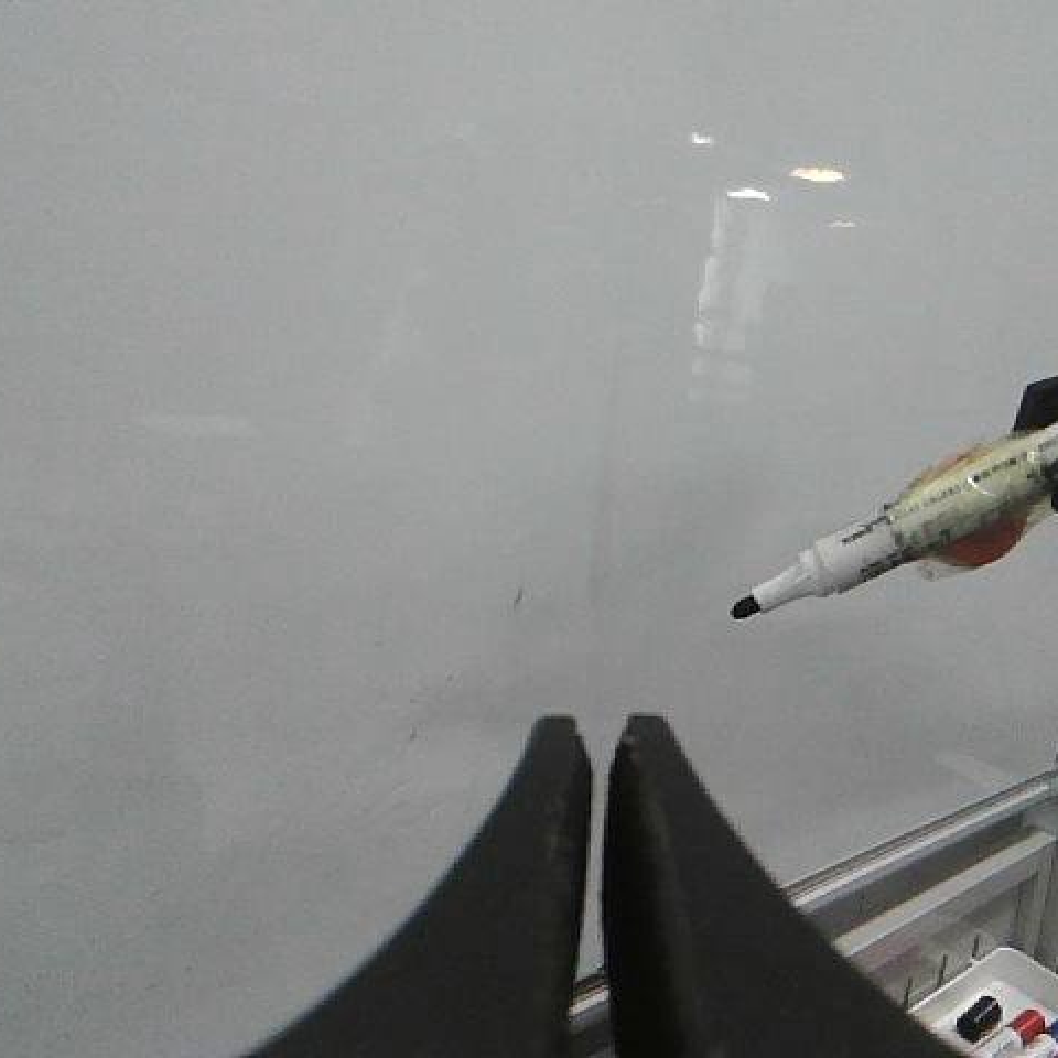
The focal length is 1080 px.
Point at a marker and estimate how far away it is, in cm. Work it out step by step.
Position in the image: (964, 501)
Opposite edges: (998, 442), (1029, 508)
Size in the image = √((1029 − 998)² + (508 − 442)²) = 73 px
Actual size ≈ 1.8 cm
Distance from the camera = focal length × actual size / size in the image = 1080 × 1.8 / 73 = 26.6 cm
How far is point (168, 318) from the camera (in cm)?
26.4
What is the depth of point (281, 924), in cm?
32.3
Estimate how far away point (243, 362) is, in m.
0.279
